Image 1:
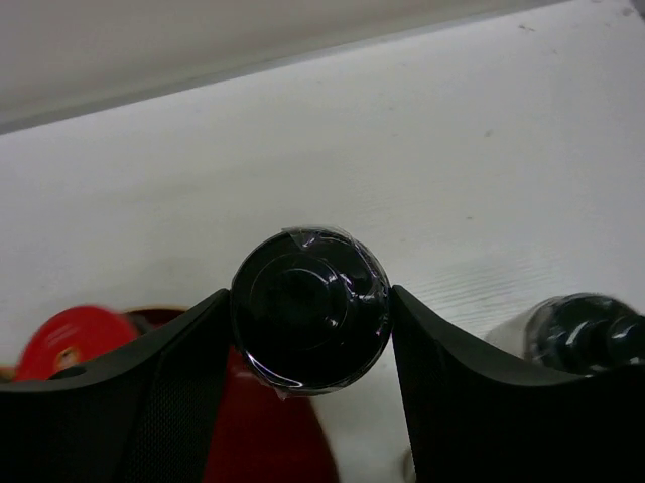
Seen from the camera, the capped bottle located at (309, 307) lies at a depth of 12.5cm.
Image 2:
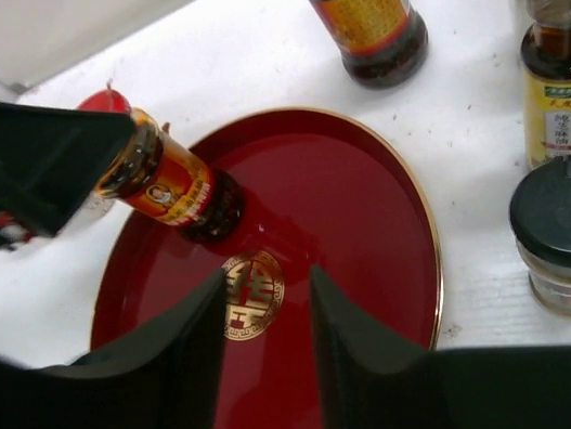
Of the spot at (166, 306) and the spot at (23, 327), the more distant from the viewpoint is the spot at (23, 327).
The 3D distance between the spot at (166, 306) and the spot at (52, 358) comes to 16.2cm.
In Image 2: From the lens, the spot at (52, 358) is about 42.7cm away.
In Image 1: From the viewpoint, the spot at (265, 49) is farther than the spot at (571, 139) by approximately 8.6cm.
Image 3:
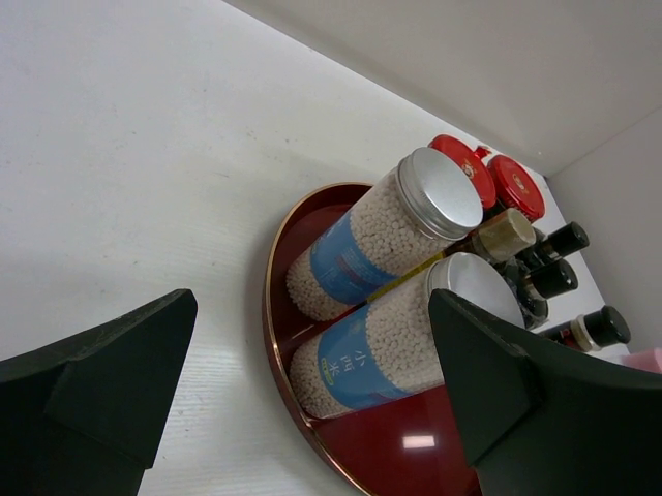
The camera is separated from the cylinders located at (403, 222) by 23.0cm.
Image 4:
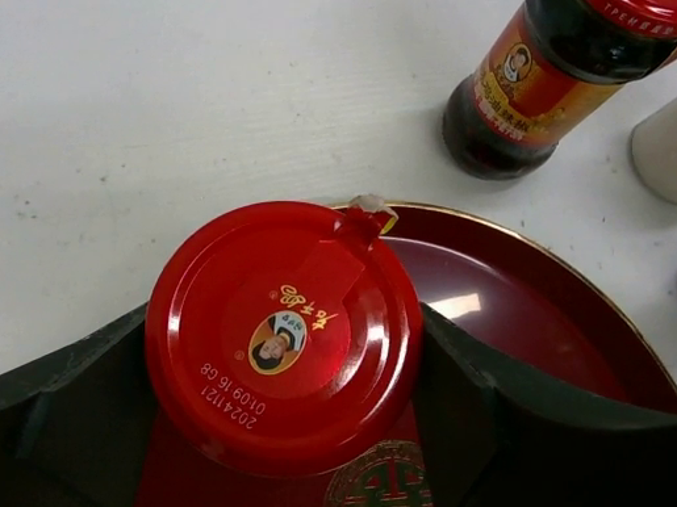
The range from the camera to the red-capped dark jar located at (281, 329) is 11.9cm.
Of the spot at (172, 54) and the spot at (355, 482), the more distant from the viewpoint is the spot at (172, 54).
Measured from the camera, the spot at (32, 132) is 26.4cm away.
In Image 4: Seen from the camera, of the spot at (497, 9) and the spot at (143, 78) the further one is the spot at (497, 9).
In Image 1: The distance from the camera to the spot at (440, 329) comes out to 9.9cm.
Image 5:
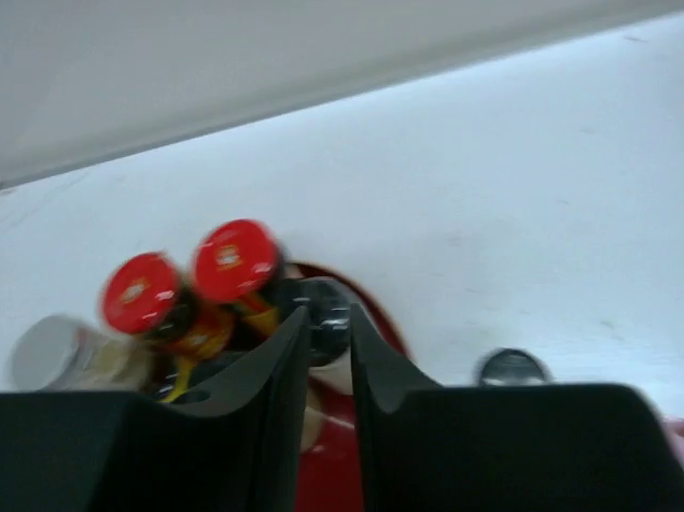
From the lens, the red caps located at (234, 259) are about 30.0cm away.
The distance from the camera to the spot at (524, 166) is 42.7cm.
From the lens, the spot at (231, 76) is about 57.3cm away.
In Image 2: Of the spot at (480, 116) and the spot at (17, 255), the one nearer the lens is the spot at (480, 116).
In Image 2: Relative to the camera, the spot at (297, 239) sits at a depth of 32.1cm.
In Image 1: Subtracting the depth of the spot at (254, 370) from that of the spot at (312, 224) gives 23.6cm.
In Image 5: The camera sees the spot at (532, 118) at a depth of 45.2cm.
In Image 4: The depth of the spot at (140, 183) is 26.7cm.
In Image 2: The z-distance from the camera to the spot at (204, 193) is 32.2cm.
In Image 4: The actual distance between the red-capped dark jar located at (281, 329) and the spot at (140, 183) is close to 18.4cm.
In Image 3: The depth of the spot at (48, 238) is 24.4cm.
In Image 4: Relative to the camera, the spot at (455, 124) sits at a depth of 29.3cm.
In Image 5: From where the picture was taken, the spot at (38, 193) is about 67.8cm away.
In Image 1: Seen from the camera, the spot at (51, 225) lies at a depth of 39.9cm.
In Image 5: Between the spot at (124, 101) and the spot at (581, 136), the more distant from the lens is the spot at (124, 101).
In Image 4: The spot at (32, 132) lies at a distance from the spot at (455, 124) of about 23.3cm.
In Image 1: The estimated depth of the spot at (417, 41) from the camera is 42.6cm.
